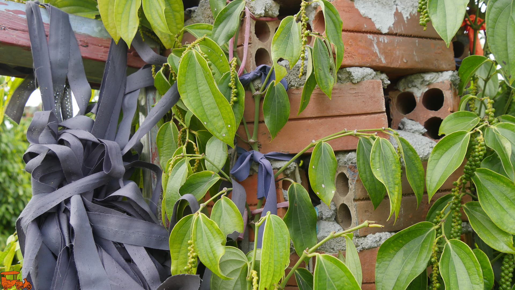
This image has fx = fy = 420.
Operator: Which has the larger distance to the camera, the green leaf with yellow edge @ (x=205, y=97) or the red brick @ (x=334, y=105)?
Robot: The red brick is deeper.
Operator: Estimate the real-world distance between the red brick @ (x=334, y=105) and the green leaf with yellow edge @ (x=205, y=97).
Robot: Roughly 19.3 cm.
Operator: Longest side of the green leaf with yellow edge @ (x=205, y=97) — how long?
Robot: Looks like 11.3 cm.
Operator: What length does the red brick @ (x=334, y=105) have?
Robot: Looks like 18.7 cm.
